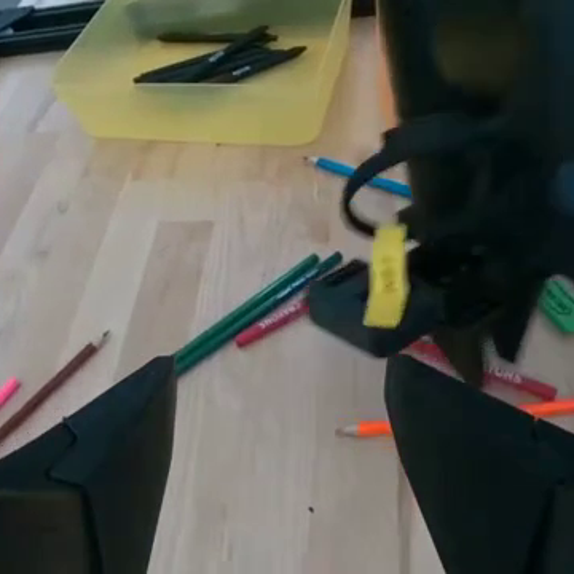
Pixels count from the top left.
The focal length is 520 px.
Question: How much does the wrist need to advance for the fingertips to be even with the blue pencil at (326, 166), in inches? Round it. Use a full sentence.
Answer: In the gripper's forward direction, the gap from the tips to the blue pencil at (326, 166) measures 13 inches.

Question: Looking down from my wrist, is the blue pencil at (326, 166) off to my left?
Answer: nope

